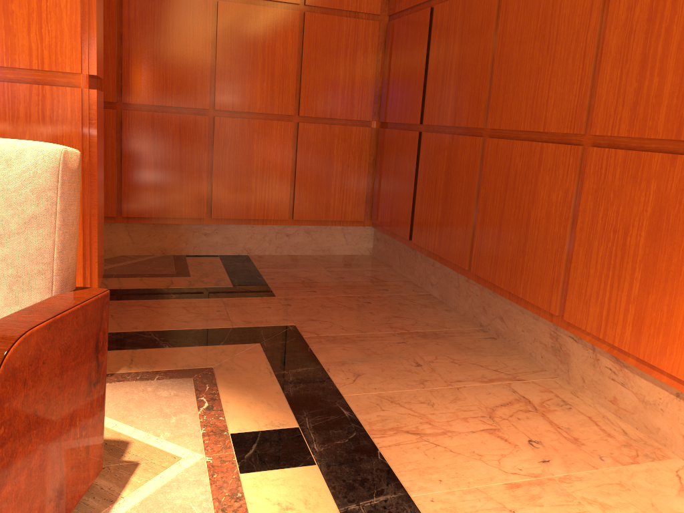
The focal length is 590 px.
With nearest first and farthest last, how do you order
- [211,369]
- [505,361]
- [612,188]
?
1. [612,188]
2. [211,369]
3. [505,361]

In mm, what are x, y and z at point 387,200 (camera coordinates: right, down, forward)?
(344, -245, 4511)

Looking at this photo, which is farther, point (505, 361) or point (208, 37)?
point (208, 37)

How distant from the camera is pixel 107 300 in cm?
164

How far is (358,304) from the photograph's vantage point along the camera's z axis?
3.57m

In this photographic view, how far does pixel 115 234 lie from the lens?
429 centimetres

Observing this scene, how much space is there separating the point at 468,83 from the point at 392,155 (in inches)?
44.7

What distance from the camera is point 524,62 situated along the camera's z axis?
2875mm

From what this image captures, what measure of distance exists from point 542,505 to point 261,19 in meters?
3.63

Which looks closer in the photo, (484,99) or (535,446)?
(535,446)

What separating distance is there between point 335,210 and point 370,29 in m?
1.41

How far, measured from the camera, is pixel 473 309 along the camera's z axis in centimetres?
340

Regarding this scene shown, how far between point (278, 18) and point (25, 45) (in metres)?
2.59

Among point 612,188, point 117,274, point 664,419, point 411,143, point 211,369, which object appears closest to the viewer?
point 664,419

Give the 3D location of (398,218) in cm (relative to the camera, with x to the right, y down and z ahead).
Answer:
(41, -11, 430)

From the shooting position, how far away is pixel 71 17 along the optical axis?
1.98 meters

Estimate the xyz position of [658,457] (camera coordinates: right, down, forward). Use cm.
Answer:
(111, 79, 207)

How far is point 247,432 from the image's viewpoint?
204 centimetres

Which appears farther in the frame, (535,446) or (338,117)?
(338,117)

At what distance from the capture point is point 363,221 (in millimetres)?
4840

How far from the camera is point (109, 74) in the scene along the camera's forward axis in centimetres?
403

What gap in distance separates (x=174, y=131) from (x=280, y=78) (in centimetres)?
86

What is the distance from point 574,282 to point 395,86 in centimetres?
234
